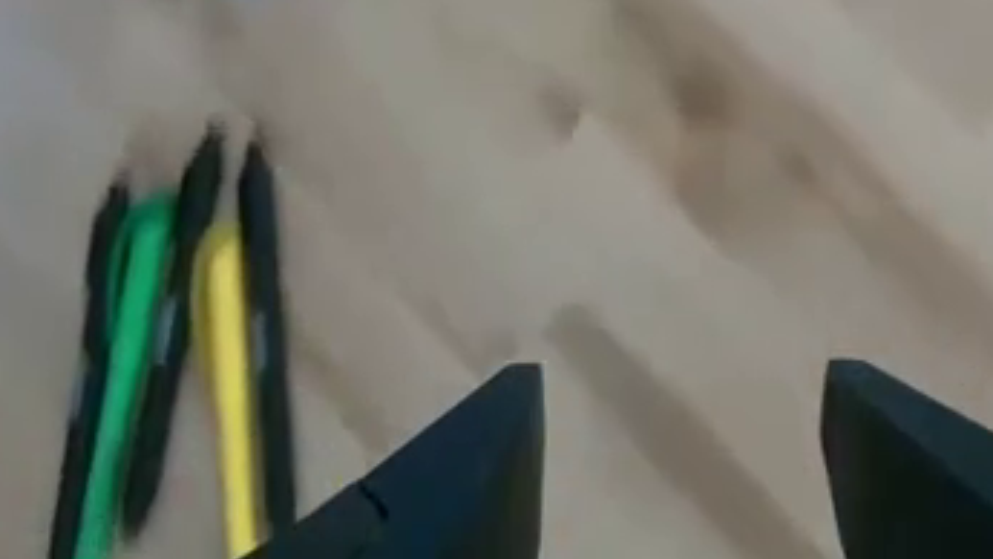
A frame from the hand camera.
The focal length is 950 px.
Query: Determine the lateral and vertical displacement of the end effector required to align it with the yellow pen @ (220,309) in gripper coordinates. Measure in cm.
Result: 14.4 centimeters left, 7.3 centimeters down
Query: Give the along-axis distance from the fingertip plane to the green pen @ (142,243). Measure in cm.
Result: 20.8 centimeters
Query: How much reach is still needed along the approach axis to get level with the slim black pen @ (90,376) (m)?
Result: 0.188 meters
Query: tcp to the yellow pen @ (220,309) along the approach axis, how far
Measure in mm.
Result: 194 millimeters
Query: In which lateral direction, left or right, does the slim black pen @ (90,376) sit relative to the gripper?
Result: left
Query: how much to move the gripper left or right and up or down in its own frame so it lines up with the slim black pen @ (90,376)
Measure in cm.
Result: 19.0 centimeters left, 9.5 centimeters down
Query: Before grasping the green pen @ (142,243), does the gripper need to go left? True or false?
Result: true
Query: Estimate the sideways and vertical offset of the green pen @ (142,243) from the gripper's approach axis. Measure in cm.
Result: 17.4 centimeters left, 5.4 centimeters down
